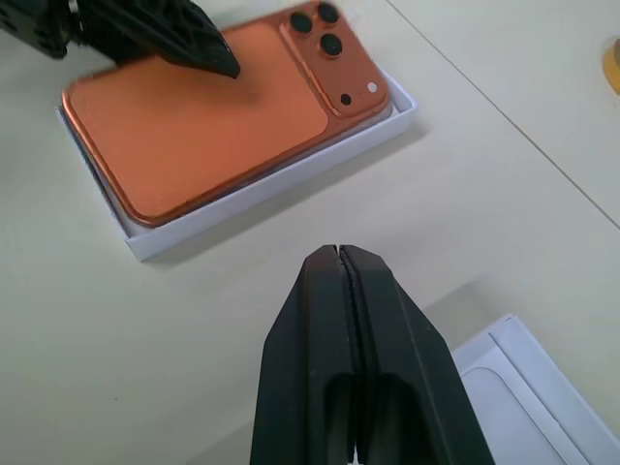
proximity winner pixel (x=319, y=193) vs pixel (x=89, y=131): pixel (x=89, y=131)
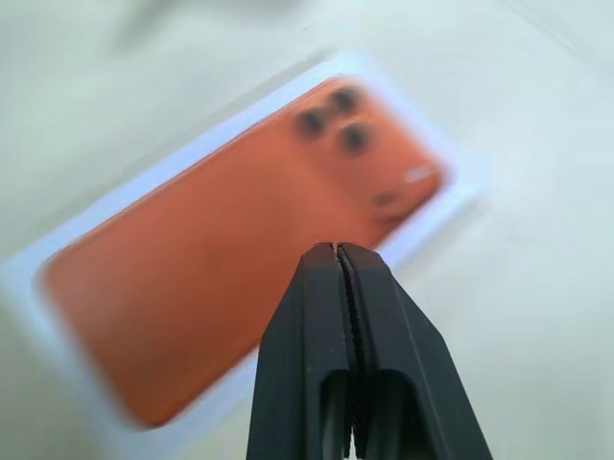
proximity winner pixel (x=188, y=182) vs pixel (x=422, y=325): pixel (x=422, y=325)
